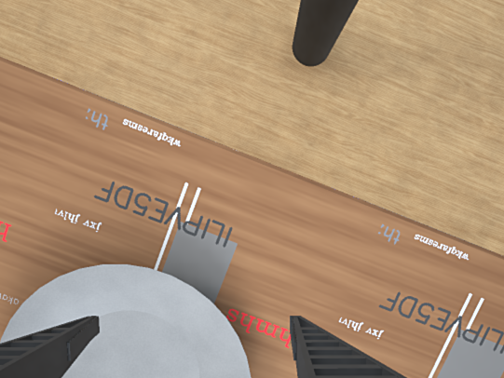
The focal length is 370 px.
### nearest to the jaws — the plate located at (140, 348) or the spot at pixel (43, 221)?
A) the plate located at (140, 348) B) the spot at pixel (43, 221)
A)

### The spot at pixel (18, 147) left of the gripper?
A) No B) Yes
B)

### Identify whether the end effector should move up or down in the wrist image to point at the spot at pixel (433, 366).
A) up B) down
B)

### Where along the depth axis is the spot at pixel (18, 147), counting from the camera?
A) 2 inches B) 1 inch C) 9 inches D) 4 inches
C)

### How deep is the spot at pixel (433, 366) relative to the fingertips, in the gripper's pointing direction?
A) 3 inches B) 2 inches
A)

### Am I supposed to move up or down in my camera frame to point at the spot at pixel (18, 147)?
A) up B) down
A)

